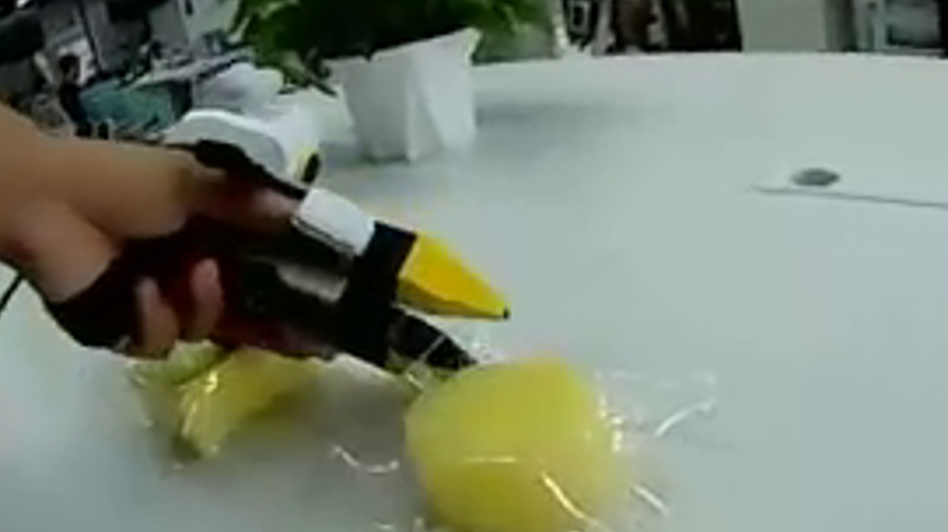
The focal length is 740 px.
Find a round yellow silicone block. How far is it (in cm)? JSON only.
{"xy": [515, 442], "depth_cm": 25.9}
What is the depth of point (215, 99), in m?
0.328
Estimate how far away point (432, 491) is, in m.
0.276
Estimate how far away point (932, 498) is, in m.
0.240
